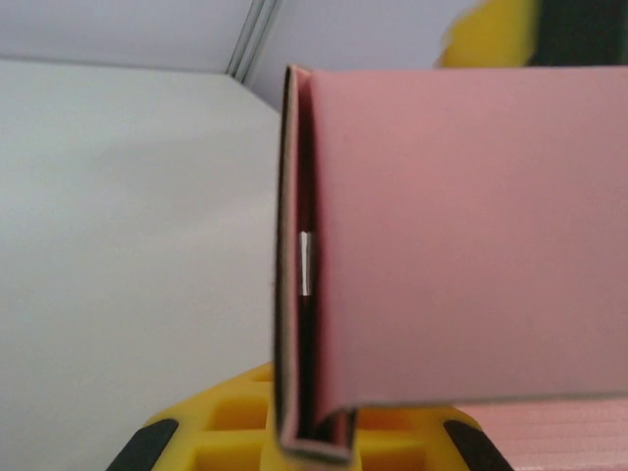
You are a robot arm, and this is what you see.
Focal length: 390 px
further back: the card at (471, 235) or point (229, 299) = point (229, 299)
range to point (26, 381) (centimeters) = 19.1
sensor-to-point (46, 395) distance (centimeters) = 19.0
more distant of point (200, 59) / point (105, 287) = point (200, 59)
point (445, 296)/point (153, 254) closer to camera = point (445, 296)
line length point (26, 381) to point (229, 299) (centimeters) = 13.2
